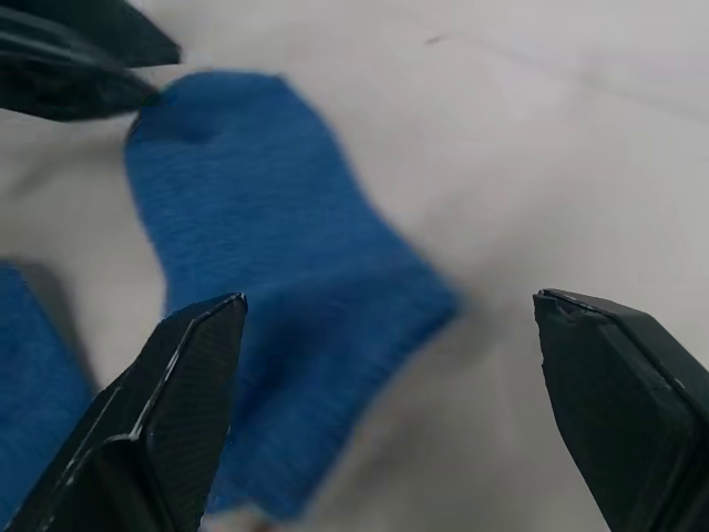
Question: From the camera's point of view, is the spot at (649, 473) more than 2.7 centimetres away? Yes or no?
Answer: Yes

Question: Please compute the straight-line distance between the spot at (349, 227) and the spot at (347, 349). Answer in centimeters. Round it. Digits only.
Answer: 5

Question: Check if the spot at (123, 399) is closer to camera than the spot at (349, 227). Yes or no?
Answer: Yes

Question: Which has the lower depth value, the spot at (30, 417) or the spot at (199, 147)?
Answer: spot at (30, 417)

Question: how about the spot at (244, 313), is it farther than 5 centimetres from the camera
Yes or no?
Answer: Yes

